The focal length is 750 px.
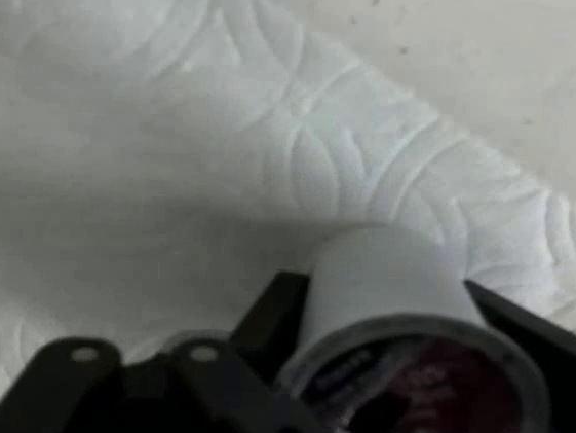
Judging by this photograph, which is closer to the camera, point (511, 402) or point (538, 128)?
point (511, 402)

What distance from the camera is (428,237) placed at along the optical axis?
6.42 inches

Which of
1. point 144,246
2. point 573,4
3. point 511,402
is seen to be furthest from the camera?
point 144,246

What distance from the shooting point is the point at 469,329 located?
12.8cm

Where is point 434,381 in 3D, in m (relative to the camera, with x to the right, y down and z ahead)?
(0.026, 0.029, 0.136)

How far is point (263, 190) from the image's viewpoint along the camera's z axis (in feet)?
0.521

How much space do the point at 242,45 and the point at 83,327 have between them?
0.077 metres

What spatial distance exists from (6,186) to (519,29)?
4.26 inches

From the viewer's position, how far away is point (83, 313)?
0.173 meters

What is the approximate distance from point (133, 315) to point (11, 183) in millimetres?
41

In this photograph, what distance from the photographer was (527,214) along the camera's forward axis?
161 mm

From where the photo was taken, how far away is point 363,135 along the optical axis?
0.153 meters

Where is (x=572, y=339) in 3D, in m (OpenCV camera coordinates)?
(0.048, 0.021, 0.132)

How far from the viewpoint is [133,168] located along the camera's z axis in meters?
0.157

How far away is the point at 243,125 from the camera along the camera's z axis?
0.153 m

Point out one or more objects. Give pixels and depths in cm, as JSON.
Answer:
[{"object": "small white pod", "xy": [396, 298], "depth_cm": 13.4}, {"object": "paper towel", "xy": [30, 145], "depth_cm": 15.5}]

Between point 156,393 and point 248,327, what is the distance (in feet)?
0.082

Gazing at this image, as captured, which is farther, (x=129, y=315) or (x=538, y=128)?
(x=129, y=315)
